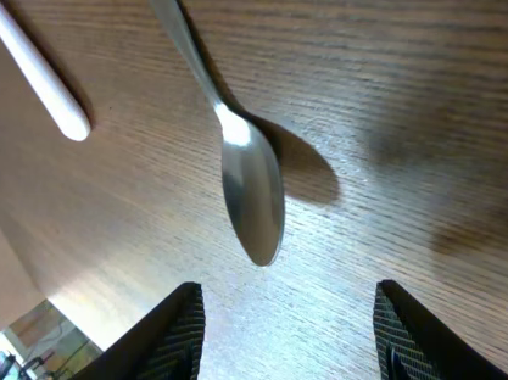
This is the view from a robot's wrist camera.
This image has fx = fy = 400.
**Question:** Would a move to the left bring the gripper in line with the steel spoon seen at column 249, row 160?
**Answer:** yes

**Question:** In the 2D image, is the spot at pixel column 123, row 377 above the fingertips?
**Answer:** No.

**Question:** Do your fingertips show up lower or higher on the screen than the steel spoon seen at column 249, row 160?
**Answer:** Lower.

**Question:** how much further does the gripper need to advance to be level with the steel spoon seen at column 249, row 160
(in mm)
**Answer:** Roughly 32 mm.

